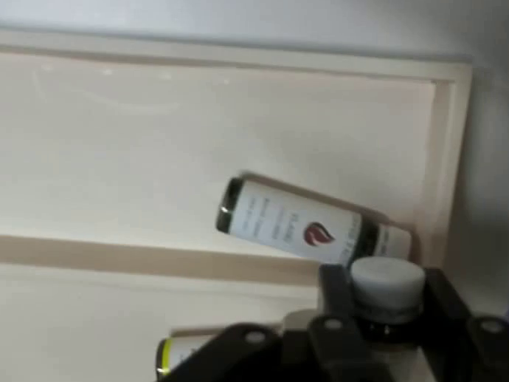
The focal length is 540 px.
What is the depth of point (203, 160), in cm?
23.2
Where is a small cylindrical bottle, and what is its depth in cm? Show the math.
Location: (268, 216)
Edge pixels: (222, 201), (406, 258)
Apparent size = sqrt((406 - 222)**2 + (258 - 201)**2) = 193 px
True size ~ 7.8 cm
Depth = focal length * true size / apparent size = 540 * 7.8 / 193 = 21.8 cm
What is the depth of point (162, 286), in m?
0.234
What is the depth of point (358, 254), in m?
0.218
